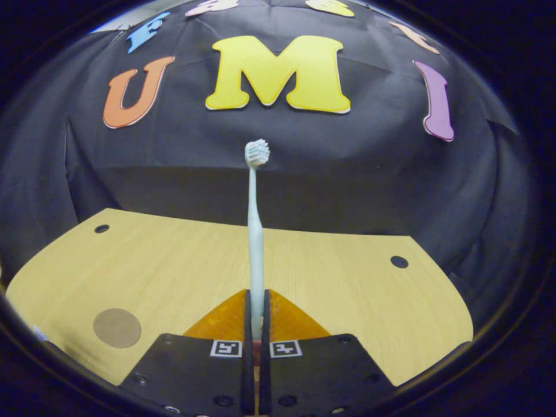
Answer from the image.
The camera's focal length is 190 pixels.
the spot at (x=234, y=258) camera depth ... 15 in
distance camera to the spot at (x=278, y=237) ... 19 in
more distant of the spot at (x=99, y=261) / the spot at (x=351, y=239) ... the spot at (x=351, y=239)
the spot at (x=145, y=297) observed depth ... 9 in
